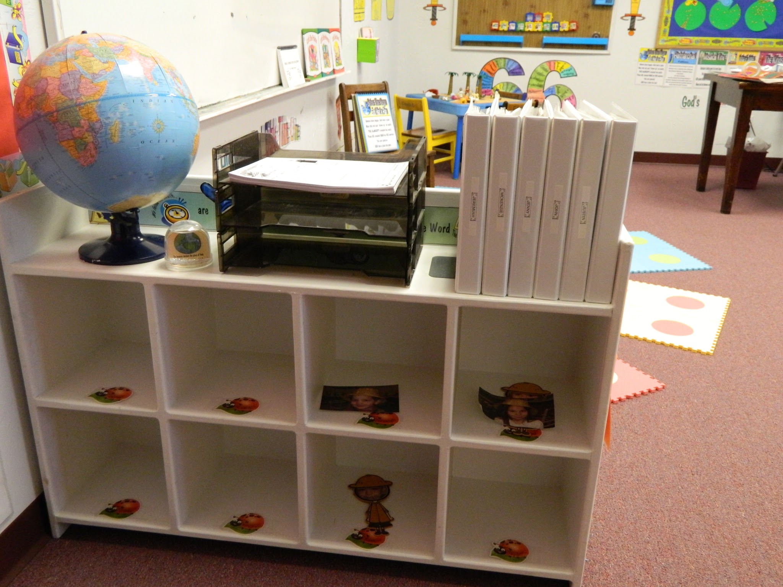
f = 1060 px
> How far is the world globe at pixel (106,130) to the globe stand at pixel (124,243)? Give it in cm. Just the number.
24
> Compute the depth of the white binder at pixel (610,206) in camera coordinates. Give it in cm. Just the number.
159
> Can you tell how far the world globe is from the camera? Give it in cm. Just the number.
156
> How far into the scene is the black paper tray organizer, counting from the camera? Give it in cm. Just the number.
172
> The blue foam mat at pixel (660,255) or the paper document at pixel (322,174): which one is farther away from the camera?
blue foam mat
